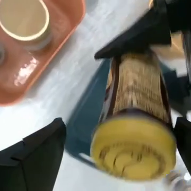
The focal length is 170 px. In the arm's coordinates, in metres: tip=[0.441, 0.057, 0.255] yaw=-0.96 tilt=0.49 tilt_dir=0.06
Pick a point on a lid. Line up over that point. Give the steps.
Lid: at (134, 149)
Going straight down, the gripper lands at: (119, 127)
Error right in the picture ≈ 0.001 m
Error up in the picture ≈ -0.009 m
Picture right, in the arm's axes = (cos(yaw), sin(yaw)) = (cos(-0.96), sin(-0.96)) = (0.574, -0.819)
Picture up, in the arm's axes = (-sin(yaw), cos(yaw)) = (0.819, 0.574)
Move = error right × picture right + error up × picture up = 0.001 × (0.574, -0.819) + (-0.009) × (0.819, 0.574) = (-0.007, -0.006) m
Target = tip + move = (0.441, 0.057) + (-0.007, -0.006) = (0.434, 0.051) m
Length of the move = √((-0.007)² + (-0.006)²) = 0.009 m
Lined up already (within 0.02 m)? 0.009 < 0.02, so yes
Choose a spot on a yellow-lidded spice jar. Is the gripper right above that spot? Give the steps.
Yellow-lidded spice jar: at (137, 101)
Going straight down, the gripper lands at: (119, 127)
Error right in the picture ≈ 0.006 m
Error up in the picture ≈ 0.016 m
Picture right, in the arm's axes = (cos(yaw), sin(yaw)) = (cos(-0.96), sin(-0.96)) = (0.574, -0.819)
Picture up, in the arm's axes = (-sin(yaw), cos(yaw)) = (0.819, 0.574)
Move = error right × picture right + error up × picture up = 0.006 × (0.574, -0.819) + 0.016 × (0.819, 0.574) = (0.017, 0.004) m
Target = tip + move = (0.441, 0.057) + (0.017, 0.004) = (0.458, 0.061) m
Length of the move = √(0.017² + 0.004²) = 0.017 m
Lined up (within 0.02 m)? 0.017 < 0.02, so yes
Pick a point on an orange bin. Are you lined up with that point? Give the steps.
Orange bin: at (12, 87)
Going straight down, the gripper lands at: (119, 127)
Error right in the picture ≈ -0.115 m
Error up in the picture ≈ 0.050 m
Picture right, in the arm's axes = (cos(yaw), sin(yaw)) = (cos(-0.96), sin(-0.96)) = (0.574, -0.819)
Picture up, in the arm's axes = (-sin(yaw), cos(yaw)) = (0.819, 0.574)
Move = error right × picture right + error up × picture up = -0.115 × (0.574, -0.819) + 0.050 × (0.819, 0.574) = (-0.025, 0.123) m
Target = tip + move = (0.441, 0.057) + (-0.025, 0.123) = (0.416, 0.180) m
Length of the move = √((-0.025)² + 0.123²) = 0.126 m
Lined up (within 0.02 m)? 0.126 ≥ 0.02, so no
